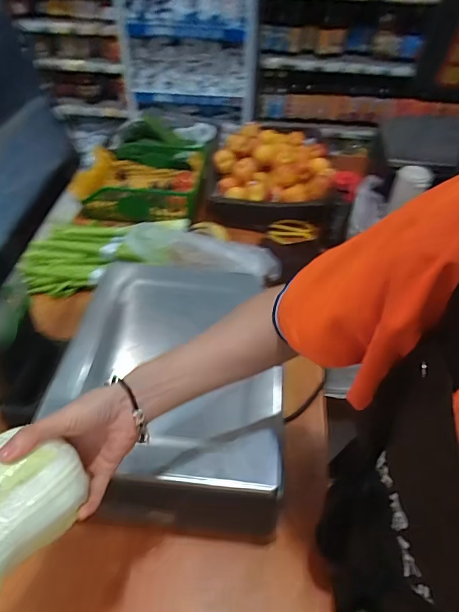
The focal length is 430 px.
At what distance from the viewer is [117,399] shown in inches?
14.95

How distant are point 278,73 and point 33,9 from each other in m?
1.34

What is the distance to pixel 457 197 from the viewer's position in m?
0.23

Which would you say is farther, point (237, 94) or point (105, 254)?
point (237, 94)

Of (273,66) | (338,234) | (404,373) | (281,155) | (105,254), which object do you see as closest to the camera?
(404,373)

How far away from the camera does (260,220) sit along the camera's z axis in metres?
1.05

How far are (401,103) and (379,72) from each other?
217 millimetres

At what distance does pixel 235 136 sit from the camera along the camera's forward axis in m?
1.21

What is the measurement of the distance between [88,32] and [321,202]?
2033 millimetres

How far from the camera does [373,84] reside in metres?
2.43

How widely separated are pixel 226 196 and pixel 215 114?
1643 millimetres

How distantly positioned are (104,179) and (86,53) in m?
1.71

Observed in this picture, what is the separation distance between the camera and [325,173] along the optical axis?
1081 millimetres

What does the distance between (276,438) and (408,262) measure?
0.31 m

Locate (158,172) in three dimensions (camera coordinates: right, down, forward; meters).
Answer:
(-0.199, -0.373, 1.204)

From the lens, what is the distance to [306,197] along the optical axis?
1.08 m

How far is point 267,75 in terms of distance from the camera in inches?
97.34

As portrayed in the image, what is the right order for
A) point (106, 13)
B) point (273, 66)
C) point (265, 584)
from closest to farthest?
point (265, 584) < point (106, 13) < point (273, 66)

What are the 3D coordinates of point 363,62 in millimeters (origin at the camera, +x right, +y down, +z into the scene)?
(769, -1398, 2471)

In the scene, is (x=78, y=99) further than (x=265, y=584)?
Yes

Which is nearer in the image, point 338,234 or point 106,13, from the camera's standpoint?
point 338,234

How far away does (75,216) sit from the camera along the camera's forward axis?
1049 mm

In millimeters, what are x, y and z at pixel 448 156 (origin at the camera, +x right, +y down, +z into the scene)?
(707, -481, 1388)
